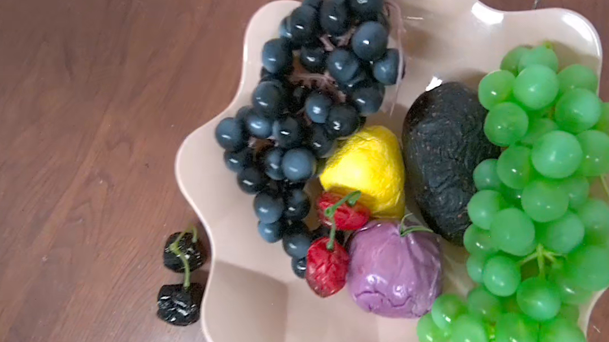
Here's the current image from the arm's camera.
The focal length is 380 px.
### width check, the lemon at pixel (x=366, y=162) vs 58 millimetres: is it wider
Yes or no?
No.

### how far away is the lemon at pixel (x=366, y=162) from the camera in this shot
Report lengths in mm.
217 millimetres.

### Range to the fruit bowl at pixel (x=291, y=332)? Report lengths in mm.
229 millimetres.

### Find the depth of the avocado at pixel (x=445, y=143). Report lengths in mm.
205 millimetres.

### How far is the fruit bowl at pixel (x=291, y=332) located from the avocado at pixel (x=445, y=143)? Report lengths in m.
0.137 metres.

